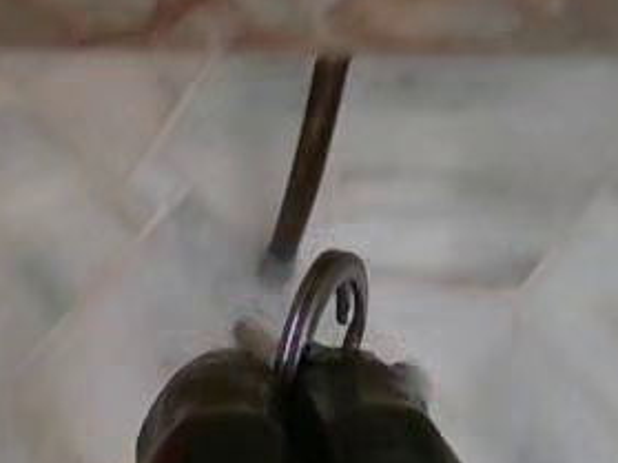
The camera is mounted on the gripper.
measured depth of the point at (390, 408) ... 7.7 cm.
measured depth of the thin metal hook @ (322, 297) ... 10.0 cm.
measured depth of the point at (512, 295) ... 73.8 cm.
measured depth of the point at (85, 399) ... 65.2 cm.
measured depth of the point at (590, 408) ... 71.9 cm.
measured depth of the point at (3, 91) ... 71.7 cm.
